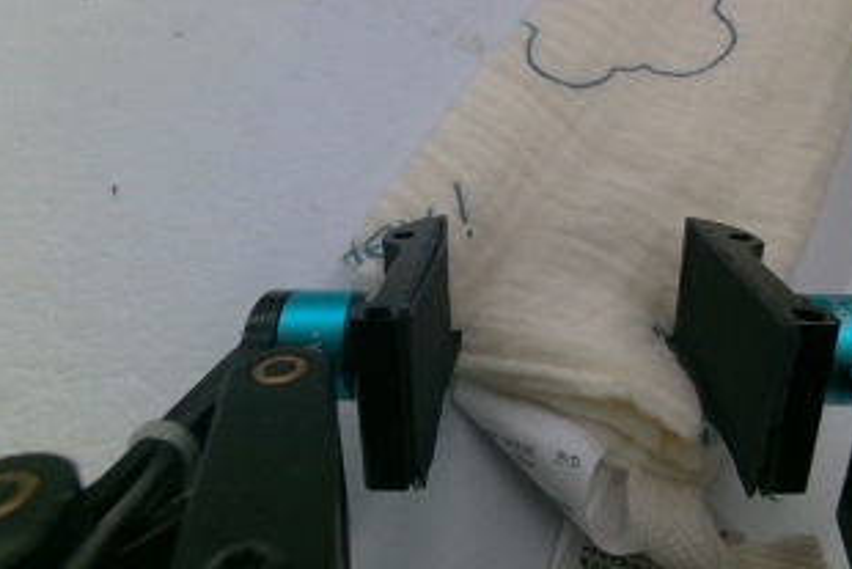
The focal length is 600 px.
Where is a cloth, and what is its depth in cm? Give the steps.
Pixel: (647, 114)
Edge pixels: (420, 148), (802, 239)
Apparent size = sqrt((802 - 420)^2 + (239 - 148)^2) = 393 px
Real size ≈ 7.3 cm
Depth = focal length * real size / apparent size = 600 * 7.3 / 393 = 11.1 cm
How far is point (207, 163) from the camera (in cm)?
13.1
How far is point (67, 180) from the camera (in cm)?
12.7
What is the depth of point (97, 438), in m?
0.100
